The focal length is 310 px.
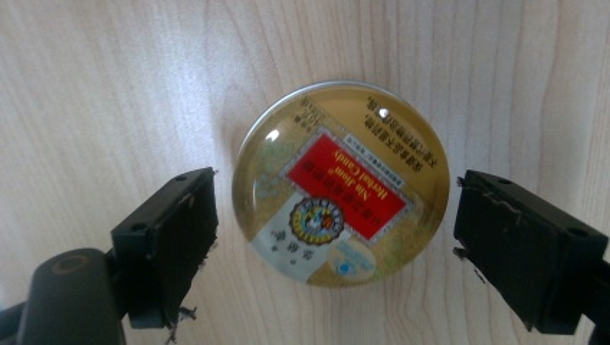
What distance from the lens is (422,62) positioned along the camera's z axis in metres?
0.105

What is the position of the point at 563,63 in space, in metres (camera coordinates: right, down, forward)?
(0.088, -0.037, 0.105)

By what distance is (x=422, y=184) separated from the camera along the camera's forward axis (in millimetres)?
93

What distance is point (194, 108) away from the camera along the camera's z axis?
0.363 ft

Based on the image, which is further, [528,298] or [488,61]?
[488,61]

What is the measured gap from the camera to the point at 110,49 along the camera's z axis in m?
0.104

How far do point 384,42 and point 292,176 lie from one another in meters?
0.056

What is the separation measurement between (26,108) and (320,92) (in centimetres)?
10.7

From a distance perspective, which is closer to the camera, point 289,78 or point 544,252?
point 544,252

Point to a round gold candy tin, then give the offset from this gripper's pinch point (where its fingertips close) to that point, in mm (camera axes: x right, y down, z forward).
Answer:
(344, 184), offset (4, -5, -14)

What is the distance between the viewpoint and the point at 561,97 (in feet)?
0.357

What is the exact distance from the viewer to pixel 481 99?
0.109 metres

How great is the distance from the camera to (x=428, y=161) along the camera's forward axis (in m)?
0.094

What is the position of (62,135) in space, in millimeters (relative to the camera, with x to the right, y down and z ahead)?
(-89, -14, 114)

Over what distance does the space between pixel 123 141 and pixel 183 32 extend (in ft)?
0.150

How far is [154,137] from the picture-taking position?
4.49 inches

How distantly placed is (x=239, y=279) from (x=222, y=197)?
0.039 meters

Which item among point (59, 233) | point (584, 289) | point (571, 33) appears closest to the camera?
point (584, 289)
